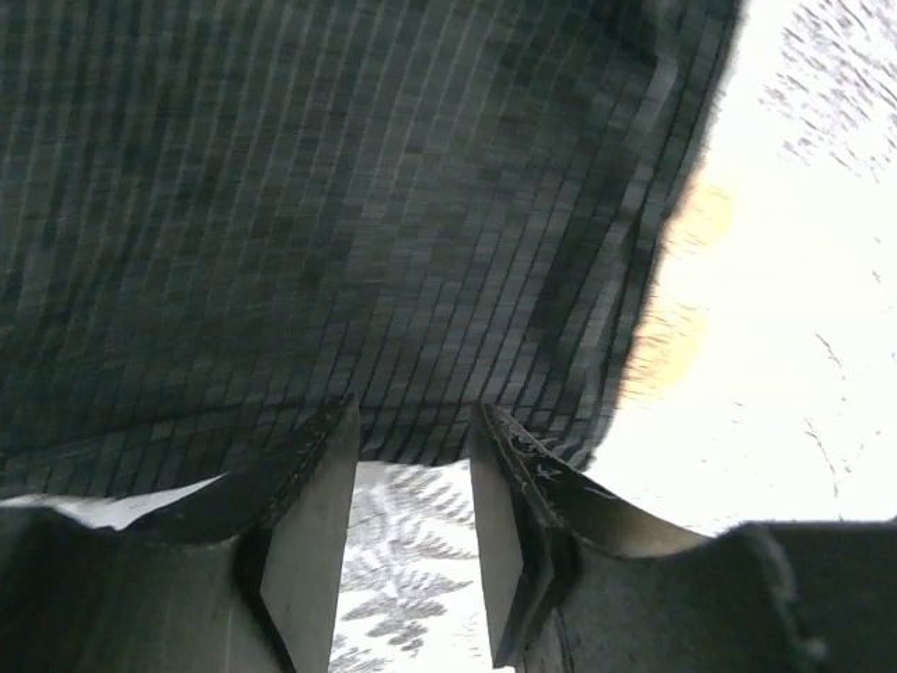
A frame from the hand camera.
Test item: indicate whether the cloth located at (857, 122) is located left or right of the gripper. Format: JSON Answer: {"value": "right"}
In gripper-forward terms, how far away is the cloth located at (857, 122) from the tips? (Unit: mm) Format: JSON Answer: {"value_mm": 67}
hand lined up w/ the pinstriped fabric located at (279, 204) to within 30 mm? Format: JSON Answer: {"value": false}
